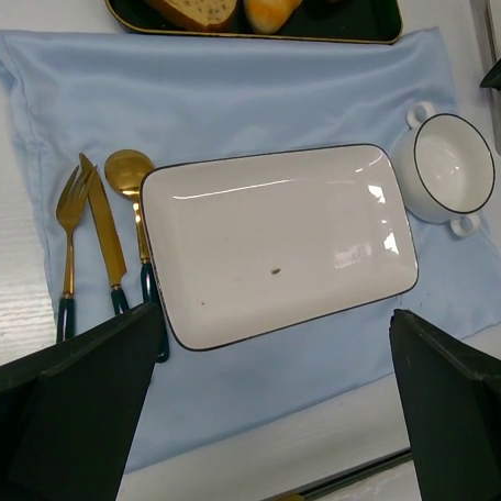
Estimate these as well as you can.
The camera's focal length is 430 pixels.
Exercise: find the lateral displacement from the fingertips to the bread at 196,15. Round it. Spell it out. left eight centimetres
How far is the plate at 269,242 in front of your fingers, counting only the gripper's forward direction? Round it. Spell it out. nineteen centimetres
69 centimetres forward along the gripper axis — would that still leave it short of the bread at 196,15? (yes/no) no
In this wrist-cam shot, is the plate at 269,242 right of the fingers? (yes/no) no
